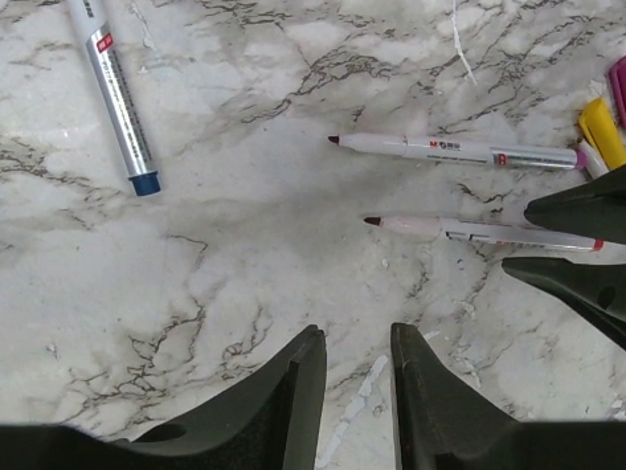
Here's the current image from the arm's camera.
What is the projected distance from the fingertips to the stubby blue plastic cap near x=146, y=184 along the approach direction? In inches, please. 2.5
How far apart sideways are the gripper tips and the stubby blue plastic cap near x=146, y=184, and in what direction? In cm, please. 7.8 to the left
